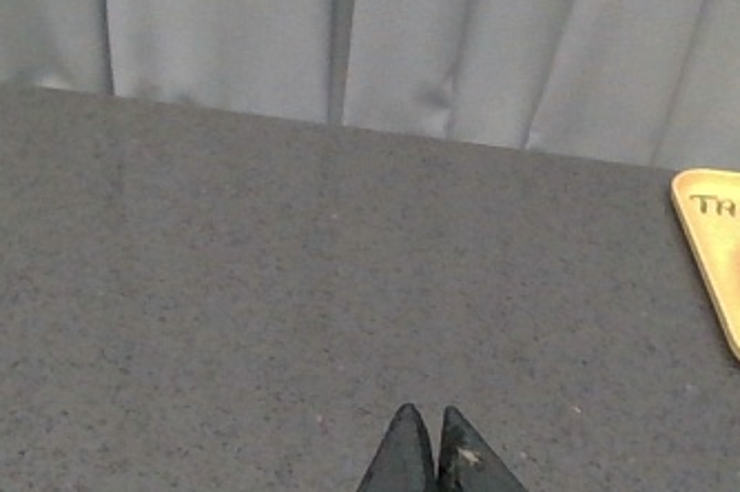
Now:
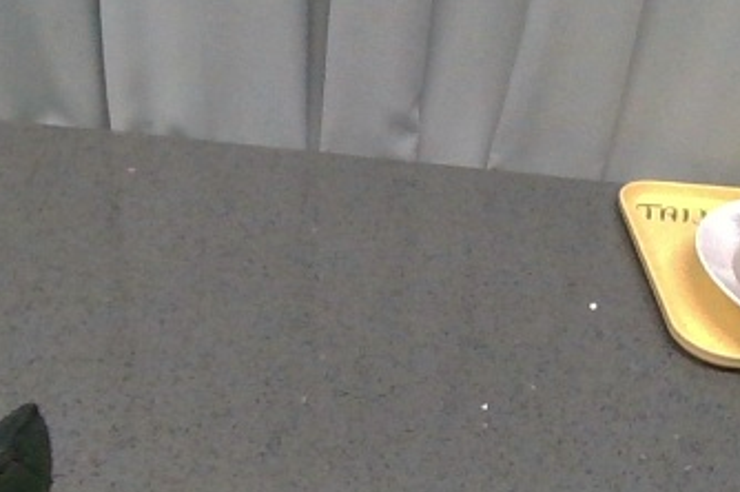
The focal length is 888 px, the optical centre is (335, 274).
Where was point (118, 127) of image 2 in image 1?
[122, 92]
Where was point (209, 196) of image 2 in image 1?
[219, 173]
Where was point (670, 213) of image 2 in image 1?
[727, 207]
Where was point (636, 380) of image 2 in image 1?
[693, 403]
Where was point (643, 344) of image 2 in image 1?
[700, 361]
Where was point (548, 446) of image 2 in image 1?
[595, 483]
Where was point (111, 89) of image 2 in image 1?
[116, 51]
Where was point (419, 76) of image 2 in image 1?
[454, 46]
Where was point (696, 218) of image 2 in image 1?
out of view
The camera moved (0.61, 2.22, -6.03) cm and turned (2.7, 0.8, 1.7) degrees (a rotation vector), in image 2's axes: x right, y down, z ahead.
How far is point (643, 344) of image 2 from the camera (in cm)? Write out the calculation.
Match in image 1: (700, 361)
Lens distortion: small
With the camera's turn undone = (700, 361) rotated by (-2.7, -0.8, -1.7) degrees = (691, 392)
Shift in x = 691 - 643 = 48 px
Pixels from centre = 691 - 335 = 356 px
Depth = (focal length · move right - pixels from centre · move ahead) / shift = (888 · 0.61 - 356 · (-6.03)) / 48 = (541.68 - (-2146.68)) / 48 = 2688.36 / 48 = 56.0 cm
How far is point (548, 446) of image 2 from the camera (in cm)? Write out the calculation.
Match in image 1: (595, 483)
Lens distortion: small
With the camera's turn undone = (595, 483) rotated by (-2.7, -0.8, -1.7) degrees = (591, 519)
Shift in y = 519 - 446 = 73 px
Pixels from centre = 519 - 274 = 245 px
Depth = (focal length · move down - pixels from centre · move ahead) / shift = (888 · 2.22 - 245 · (-6.03)) / 73 = (1971.36 - (-1477.35)) / 73 = 3448.71 / 73 = 47.2 cm
